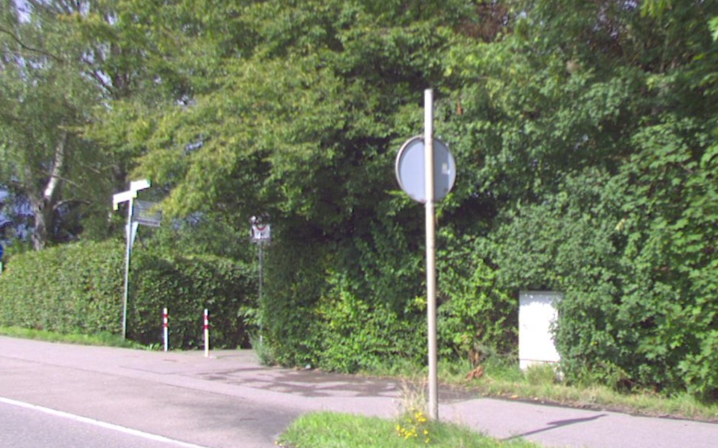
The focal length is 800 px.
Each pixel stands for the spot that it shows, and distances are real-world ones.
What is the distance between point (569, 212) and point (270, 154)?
486 cm

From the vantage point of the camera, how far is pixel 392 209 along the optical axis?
12.0 meters

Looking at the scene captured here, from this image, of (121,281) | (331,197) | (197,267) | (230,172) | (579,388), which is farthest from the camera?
(197,267)

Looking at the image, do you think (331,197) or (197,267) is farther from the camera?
(197,267)

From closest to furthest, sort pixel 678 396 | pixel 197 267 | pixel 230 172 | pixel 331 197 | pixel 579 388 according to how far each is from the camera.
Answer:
pixel 678 396
pixel 579 388
pixel 230 172
pixel 331 197
pixel 197 267

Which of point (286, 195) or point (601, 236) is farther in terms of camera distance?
point (286, 195)

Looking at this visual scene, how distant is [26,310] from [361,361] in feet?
40.4

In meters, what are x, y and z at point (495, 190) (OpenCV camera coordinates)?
(2.07, -0.50, 12.15)

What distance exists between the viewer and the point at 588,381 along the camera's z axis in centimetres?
1059

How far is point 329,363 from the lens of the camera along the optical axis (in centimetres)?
1307

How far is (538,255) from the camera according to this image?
11025mm

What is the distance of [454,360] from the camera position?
485 inches

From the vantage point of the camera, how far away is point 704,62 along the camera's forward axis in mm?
10784

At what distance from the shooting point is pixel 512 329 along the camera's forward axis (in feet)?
39.8

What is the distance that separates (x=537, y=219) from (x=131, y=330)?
38.2 ft

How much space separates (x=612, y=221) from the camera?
33.2 feet

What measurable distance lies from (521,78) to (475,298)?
11.3 feet

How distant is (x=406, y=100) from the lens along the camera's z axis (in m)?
12.2

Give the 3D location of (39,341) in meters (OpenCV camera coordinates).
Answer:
(-7.97, 2.86, 20.07)

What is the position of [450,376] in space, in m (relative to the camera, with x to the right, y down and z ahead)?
(1.37, 2.21, 11.91)

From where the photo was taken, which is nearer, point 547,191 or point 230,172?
point 547,191

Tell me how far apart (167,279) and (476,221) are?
10020 millimetres

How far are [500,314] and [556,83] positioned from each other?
359cm
